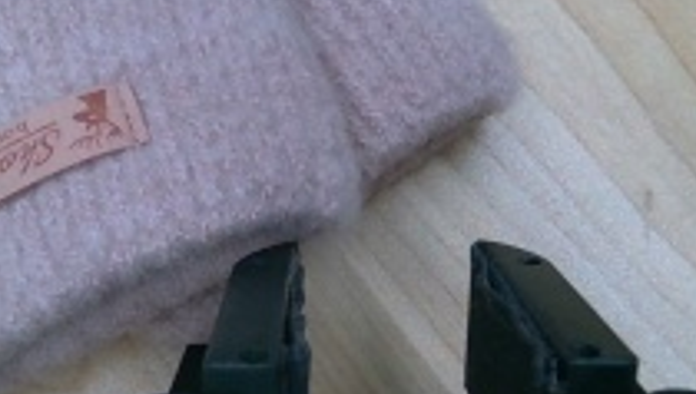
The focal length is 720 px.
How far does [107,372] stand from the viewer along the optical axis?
0.120 m

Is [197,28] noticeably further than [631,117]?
No

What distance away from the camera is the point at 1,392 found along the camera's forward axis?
0.383 feet

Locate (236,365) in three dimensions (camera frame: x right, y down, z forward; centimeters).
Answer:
(-1.1, 1.6, 6.9)

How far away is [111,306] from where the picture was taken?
0.104 m

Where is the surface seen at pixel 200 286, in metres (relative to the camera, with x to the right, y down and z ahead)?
(-0.020, 0.012, 0.094)

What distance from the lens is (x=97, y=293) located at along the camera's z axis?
3.94 inches

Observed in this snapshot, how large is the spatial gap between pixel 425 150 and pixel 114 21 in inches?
2.19

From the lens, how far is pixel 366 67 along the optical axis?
0.123 m

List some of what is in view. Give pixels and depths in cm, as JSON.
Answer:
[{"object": "sewn label", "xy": [34, 157], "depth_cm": 10.3}, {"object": "thick pink cuff", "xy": [71, 236], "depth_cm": 10.0}]

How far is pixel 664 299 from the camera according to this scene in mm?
132

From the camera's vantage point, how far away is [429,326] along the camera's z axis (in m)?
0.127

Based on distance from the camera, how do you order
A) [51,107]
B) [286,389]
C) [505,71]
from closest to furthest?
[286,389] < [51,107] < [505,71]

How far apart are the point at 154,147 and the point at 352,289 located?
4.4cm

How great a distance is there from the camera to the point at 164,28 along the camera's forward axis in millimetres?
112

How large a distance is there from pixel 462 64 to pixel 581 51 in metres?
0.032
